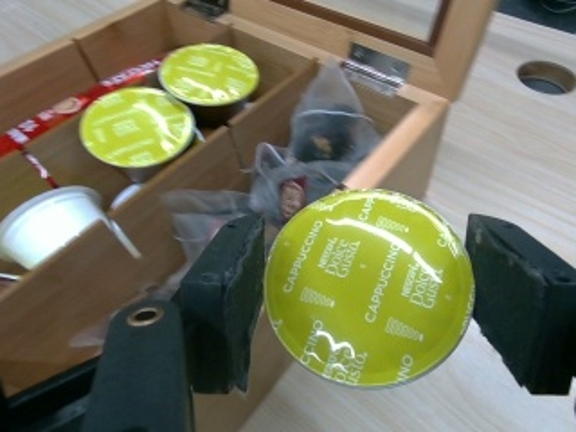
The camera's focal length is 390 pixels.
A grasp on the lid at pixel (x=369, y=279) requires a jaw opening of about 5 cm.
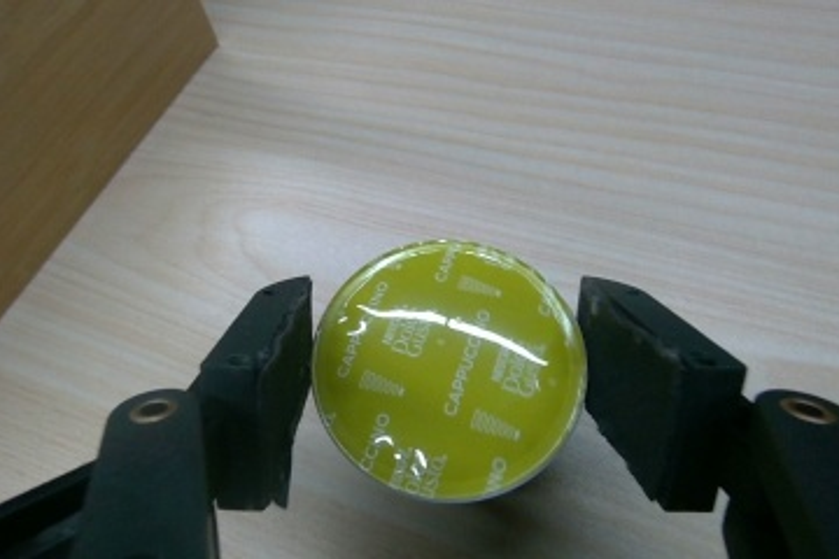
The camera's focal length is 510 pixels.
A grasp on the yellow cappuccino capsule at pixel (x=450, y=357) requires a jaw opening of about 5 cm.
